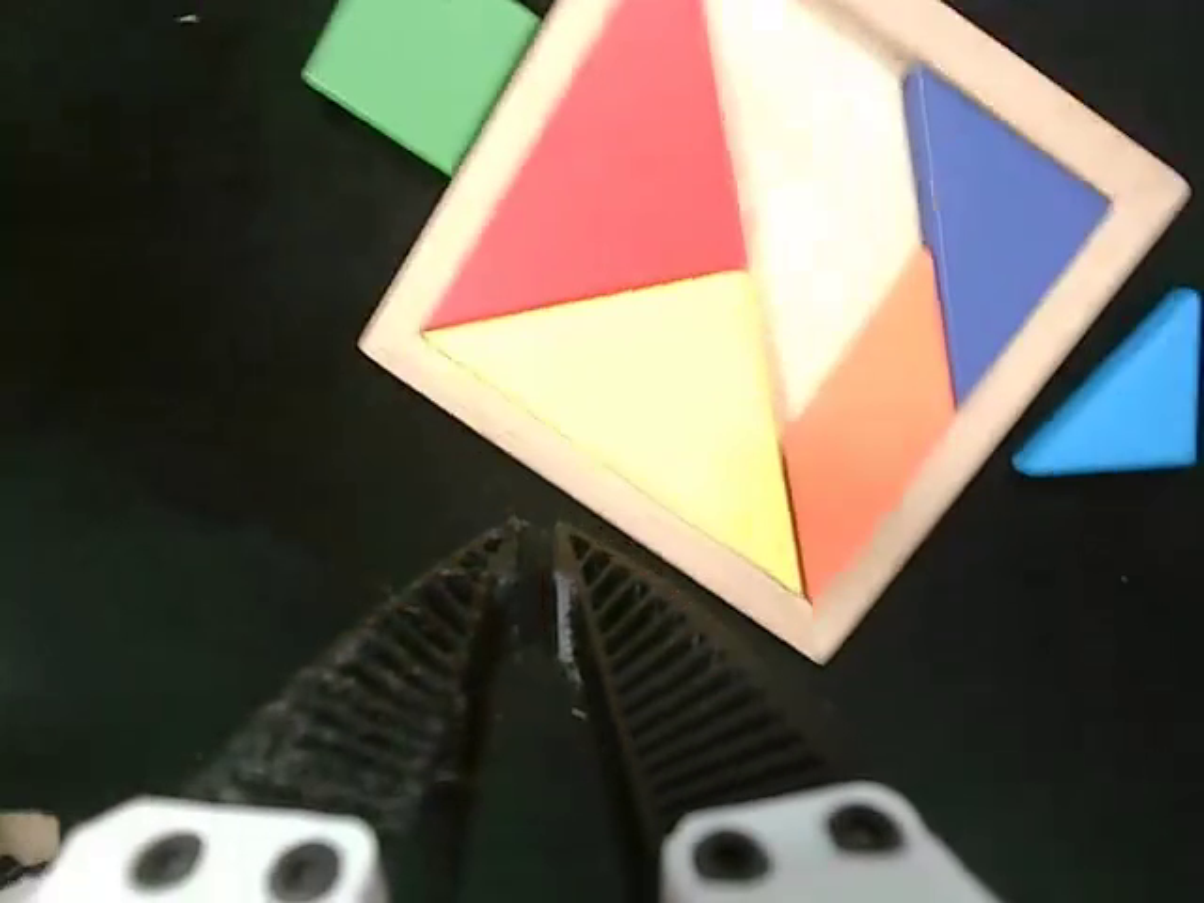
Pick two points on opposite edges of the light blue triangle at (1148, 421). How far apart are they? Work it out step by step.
True span: about 2.6 cm
Opposite edges: (1096, 371), (1190, 463)
Span in pixels = sqrt((1190 - 1096)^2 + (463 - 371)^2) = 132 px
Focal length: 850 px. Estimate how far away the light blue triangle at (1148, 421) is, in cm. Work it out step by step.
Depth = focal length * true span / span in pixels = 850 * 2.6 / 132 = 16.7 cm
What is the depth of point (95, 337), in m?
0.195
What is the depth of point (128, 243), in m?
0.191
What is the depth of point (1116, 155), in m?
0.169
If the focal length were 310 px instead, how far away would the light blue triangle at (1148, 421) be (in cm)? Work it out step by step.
Depth = focal length * true span / span in pixels = 310 * 2.6 / 132 = 6.1 cm
